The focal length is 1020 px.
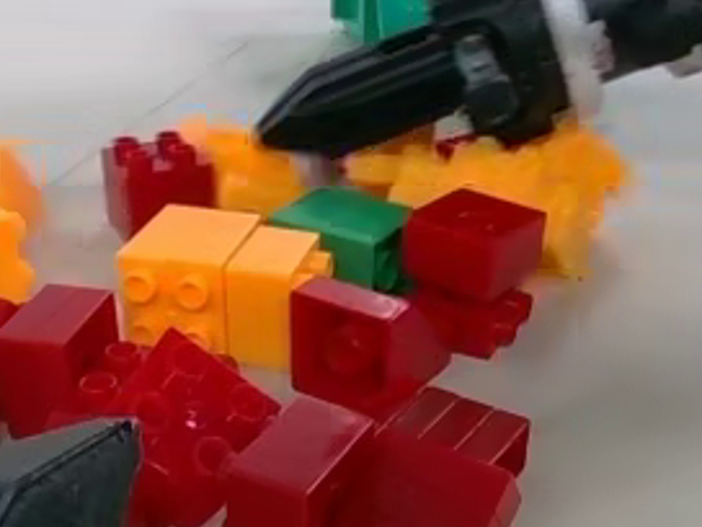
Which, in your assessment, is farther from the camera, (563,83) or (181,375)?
(563,83)

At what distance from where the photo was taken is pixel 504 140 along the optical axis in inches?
13.26

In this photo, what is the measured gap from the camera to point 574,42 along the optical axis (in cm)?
30.8

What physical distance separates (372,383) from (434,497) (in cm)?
6.5

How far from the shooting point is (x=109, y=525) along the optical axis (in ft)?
0.31

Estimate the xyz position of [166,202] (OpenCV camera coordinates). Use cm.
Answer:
(-6.0, -1.9, 34.6)

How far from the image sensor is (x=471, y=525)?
0.20m

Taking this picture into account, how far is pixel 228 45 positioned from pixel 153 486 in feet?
1.50

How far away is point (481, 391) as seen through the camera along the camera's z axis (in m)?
0.29

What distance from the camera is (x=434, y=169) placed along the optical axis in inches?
13.80

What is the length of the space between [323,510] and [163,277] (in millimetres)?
109

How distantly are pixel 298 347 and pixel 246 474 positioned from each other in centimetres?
7.9

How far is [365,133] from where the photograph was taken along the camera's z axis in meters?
0.34

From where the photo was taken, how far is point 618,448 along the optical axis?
0.860ft

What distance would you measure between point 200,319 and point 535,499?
0.11m

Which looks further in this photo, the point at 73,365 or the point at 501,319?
the point at 501,319

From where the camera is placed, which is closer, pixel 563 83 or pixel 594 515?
pixel 594 515

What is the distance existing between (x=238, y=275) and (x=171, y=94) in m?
0.28

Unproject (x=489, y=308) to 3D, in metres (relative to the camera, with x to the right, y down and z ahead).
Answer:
(0.041, 0.014, 0.299)

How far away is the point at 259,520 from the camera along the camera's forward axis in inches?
7.90

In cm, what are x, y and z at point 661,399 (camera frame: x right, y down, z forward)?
(8.9, 3.9, 28.4)
